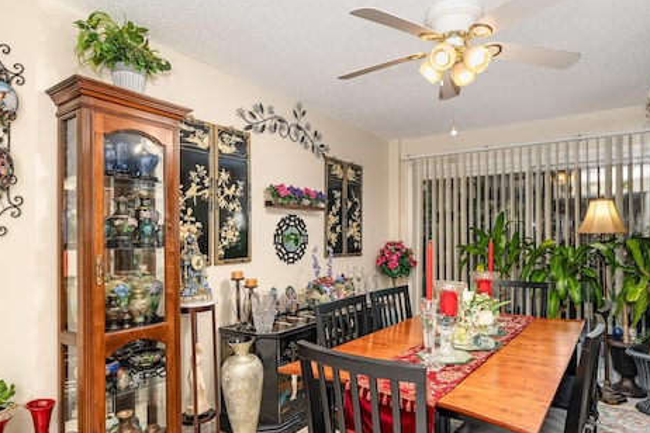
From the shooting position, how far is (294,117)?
12.6 feet

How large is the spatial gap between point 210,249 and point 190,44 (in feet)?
4.49

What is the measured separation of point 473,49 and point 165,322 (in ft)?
6.79

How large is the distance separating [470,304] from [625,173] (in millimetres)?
2787

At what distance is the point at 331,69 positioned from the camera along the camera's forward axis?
3.08 metres

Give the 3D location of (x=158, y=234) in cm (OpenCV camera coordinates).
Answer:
(-92, 10, 237)

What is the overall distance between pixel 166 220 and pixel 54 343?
83 cm

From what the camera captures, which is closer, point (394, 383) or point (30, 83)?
point (394, 383)

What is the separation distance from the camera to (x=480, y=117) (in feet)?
13.8

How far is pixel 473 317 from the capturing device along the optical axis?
2137 mm

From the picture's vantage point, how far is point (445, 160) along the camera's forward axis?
490 centimetres

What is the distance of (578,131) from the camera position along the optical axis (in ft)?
13.3

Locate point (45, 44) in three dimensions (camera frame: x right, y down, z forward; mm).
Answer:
(-1422, -880, 2260)

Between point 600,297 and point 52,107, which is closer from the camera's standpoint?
point 52,107

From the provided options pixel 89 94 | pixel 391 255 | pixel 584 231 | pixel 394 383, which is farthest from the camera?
pixel 391 255

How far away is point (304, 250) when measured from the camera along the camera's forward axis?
3874mm

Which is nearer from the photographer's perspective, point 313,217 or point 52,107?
point 52,107

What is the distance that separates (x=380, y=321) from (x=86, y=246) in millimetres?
1680

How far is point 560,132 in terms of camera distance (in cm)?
417

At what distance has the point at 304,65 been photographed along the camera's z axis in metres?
3.02

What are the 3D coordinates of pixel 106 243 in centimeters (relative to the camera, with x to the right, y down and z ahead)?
(-108, 14, 215)

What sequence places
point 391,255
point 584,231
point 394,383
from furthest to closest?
point 391,255, point 584,231, point 394,383

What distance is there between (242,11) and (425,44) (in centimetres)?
111
